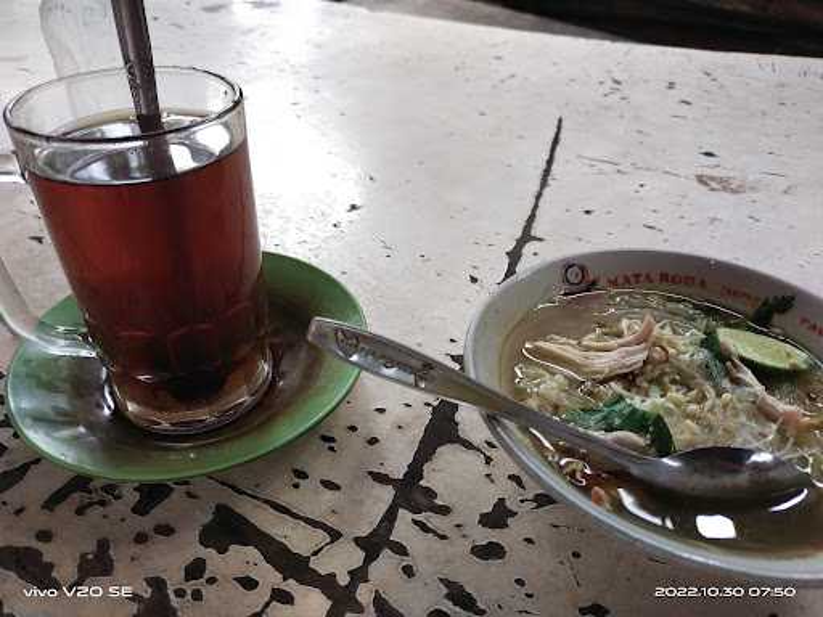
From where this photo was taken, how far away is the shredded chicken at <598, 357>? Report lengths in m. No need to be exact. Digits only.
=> 0.42
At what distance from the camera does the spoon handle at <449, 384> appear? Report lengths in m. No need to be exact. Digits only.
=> 0.37
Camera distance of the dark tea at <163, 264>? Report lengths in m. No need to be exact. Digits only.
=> 0.38
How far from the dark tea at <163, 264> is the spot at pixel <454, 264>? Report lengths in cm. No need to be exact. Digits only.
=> 17
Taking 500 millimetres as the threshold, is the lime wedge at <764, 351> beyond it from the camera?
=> nope
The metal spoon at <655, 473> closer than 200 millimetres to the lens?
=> nope
